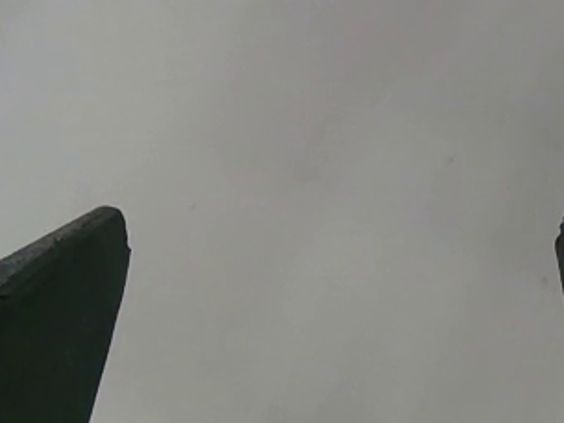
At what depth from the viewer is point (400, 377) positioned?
13.00 inches

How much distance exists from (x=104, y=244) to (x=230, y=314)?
0.20 meters

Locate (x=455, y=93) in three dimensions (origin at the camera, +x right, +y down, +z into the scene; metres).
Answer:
(0.085, -0.058, 0.345)

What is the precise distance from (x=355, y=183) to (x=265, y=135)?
0.05 meters

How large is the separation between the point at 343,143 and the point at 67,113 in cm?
12.9

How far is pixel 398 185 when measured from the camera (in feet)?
1.11

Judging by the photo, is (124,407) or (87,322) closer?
(87,322)

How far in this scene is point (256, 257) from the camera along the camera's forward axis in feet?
1.10

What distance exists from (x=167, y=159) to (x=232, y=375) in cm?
10.2

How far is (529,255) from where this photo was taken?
13.25 inches

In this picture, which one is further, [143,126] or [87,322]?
[143,126]

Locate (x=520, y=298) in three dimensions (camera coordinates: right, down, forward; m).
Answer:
(0.112, 0.041, 0.334)

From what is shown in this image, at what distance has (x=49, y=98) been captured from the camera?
34.2 centimetres

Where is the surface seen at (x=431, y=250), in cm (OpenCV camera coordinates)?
(7.0, 1.8, 33.6)

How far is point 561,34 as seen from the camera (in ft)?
1.15

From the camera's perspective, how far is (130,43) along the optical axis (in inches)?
13.60

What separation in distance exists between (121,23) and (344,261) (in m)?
0.15

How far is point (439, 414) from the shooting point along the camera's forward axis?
1.078 ft

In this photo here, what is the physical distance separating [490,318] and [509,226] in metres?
0.04

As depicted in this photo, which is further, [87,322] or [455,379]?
[455,379]

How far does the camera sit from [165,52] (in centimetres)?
34.5
